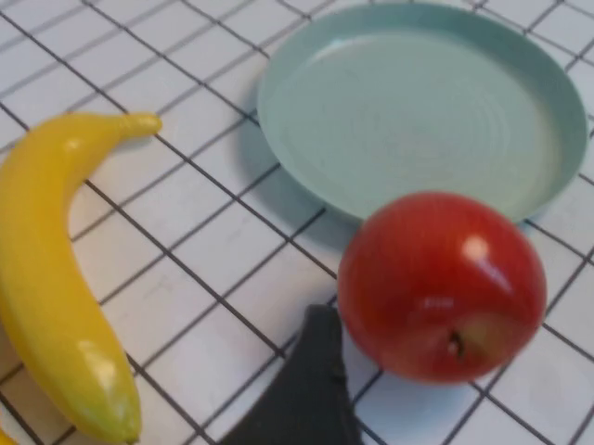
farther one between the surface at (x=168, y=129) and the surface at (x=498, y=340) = The surface at (x=168, y=129).
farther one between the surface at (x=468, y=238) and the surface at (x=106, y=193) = The surface at (x=106, y=193).
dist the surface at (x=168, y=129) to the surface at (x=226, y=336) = 13.5 centimeters.
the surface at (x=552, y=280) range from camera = 26.8 centimeters.
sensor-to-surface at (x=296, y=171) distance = 28.9 centimeters.
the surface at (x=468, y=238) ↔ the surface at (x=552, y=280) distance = 10.7 centimeters.
